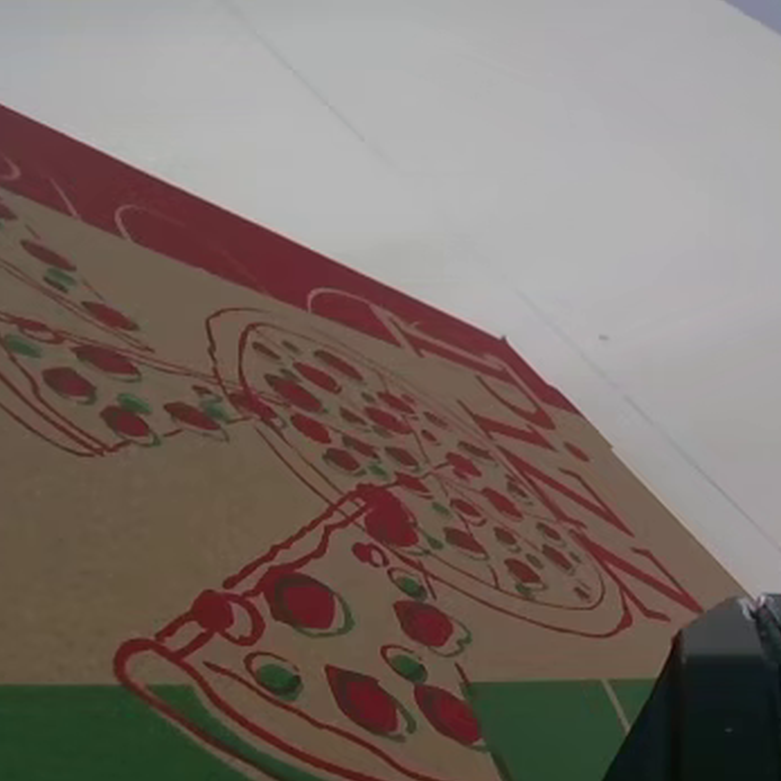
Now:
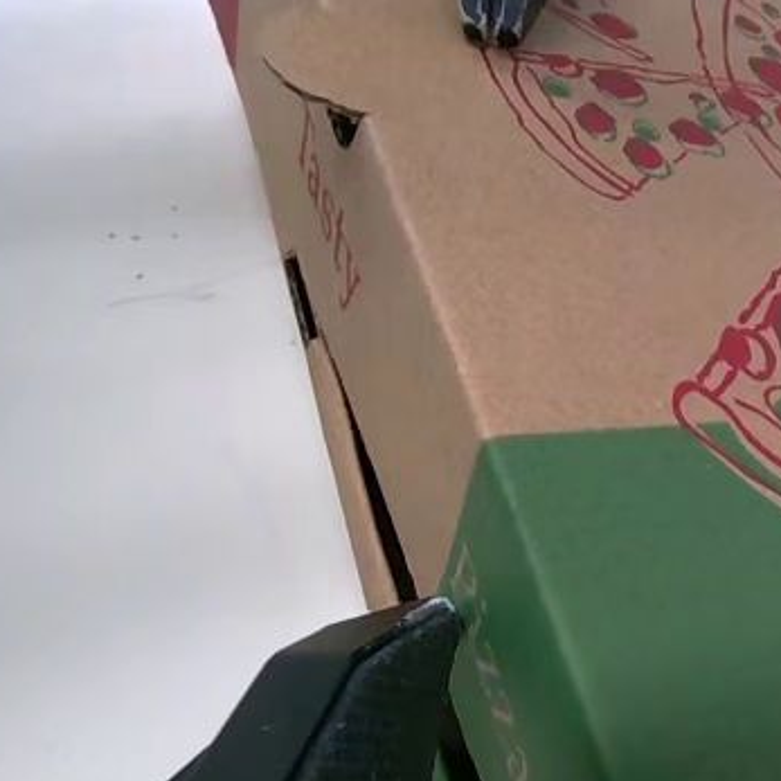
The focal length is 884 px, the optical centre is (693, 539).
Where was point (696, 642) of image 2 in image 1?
moved
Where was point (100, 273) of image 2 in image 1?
out of view
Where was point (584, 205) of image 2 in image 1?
moved
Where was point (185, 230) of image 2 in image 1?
out of view
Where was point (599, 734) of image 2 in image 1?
out of view
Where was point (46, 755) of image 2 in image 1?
out of view
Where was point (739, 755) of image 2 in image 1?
out of view
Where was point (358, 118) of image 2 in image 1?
out of view
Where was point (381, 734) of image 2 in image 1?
on the gripper
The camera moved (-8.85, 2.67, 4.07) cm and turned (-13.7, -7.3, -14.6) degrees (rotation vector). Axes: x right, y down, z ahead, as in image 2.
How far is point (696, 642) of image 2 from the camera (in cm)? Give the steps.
Same point in image 1: it moved, so can't triangulate
Depth by eye ≈ 8.9 cm
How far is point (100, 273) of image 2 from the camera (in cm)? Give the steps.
Same point in image 1: out of view, so can't triangulate
Depth by eye ≈ 21.8 cm
